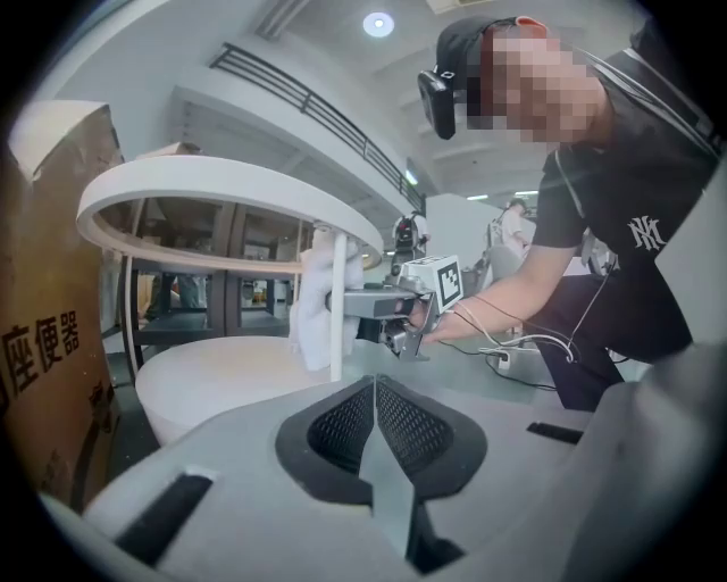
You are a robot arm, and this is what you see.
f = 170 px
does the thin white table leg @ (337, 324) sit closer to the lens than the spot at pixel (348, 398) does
no
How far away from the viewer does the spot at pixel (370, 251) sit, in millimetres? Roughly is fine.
approximately 235mm
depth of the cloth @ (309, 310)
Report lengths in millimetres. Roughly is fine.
approximately 188mm
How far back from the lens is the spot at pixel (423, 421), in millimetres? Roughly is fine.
approximately 70mm
